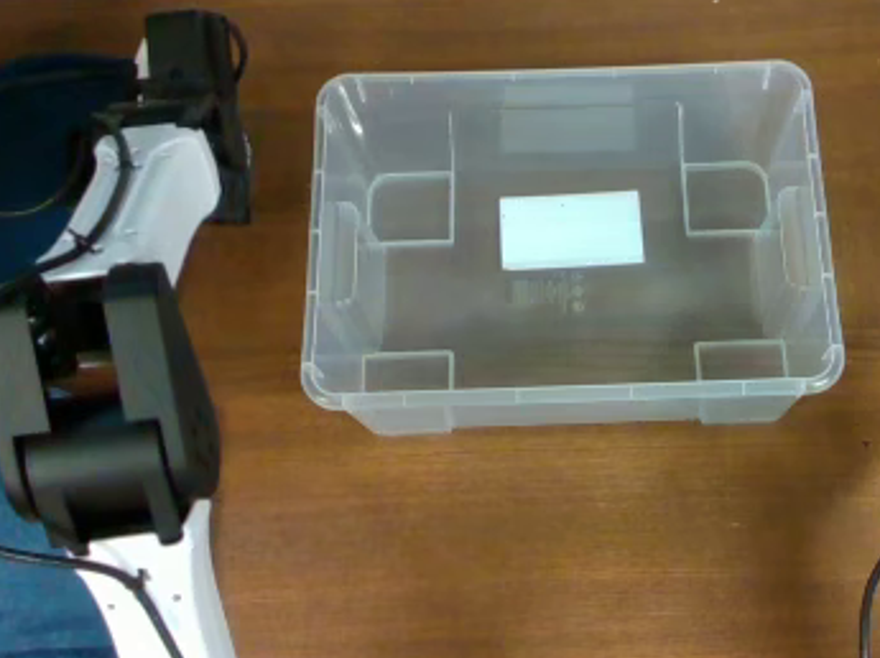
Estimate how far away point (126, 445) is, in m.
0.571
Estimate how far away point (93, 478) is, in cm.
57.2
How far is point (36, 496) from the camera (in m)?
0.573
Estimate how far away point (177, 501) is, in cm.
58.5
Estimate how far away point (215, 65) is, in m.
0.822
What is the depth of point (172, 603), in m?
0.611
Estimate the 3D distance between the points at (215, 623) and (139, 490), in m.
0.116
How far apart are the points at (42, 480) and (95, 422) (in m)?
0.037
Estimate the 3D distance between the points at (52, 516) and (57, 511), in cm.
0.4
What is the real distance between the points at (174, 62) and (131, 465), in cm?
34.0
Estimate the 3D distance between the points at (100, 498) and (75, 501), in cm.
1.2
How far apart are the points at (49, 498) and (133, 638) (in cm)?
9.4
